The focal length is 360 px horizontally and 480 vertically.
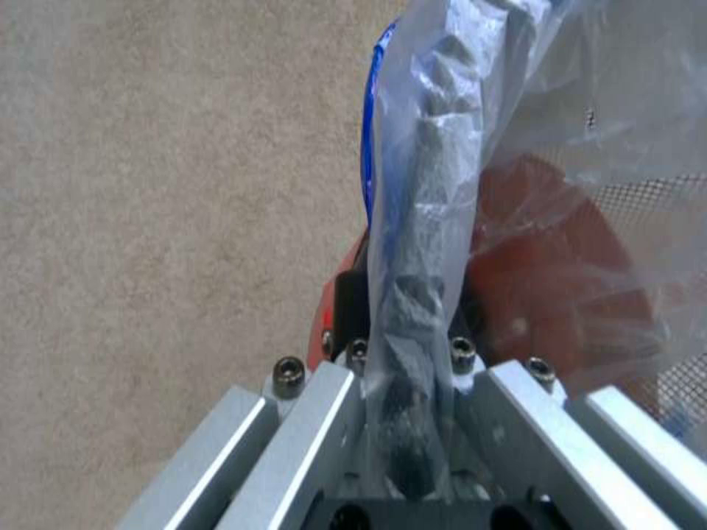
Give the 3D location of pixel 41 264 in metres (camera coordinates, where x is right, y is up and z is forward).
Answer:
(-0.345, 0.001, 0.393)

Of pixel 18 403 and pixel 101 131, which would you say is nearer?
pixel 18 403

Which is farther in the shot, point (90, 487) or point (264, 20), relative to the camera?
point (264, 20)

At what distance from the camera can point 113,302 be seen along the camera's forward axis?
39.5 cm

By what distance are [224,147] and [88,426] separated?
0.938ft

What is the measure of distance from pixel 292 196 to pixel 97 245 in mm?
230

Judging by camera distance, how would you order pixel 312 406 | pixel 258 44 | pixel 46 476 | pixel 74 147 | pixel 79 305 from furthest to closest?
1. pixel 258 44
2. pixel 74 147
3. pixel 79 305
4. pixel 46 476
5. pixel 312 406

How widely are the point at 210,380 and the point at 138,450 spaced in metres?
0.083

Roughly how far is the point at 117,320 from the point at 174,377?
0.262 ft

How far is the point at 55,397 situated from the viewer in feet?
1.175

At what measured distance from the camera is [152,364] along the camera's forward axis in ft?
1.262

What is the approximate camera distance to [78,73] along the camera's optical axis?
0.474m

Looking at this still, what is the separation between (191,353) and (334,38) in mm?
423

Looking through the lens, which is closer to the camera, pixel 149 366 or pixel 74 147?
pixel 149 366

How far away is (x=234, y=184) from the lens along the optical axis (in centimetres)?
46.8

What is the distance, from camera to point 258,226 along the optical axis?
17.98 inches

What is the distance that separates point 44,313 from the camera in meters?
0.379

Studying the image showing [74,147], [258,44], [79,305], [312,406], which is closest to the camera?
[312,406]

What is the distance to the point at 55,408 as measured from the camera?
0.356m

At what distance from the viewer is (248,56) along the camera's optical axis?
0.537m

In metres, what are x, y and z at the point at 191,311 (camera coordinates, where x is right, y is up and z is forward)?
(-0.186, -0.040, 0.409)

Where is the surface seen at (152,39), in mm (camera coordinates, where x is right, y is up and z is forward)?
(-290, 244, 513)

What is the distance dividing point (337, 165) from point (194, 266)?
0.703 feet
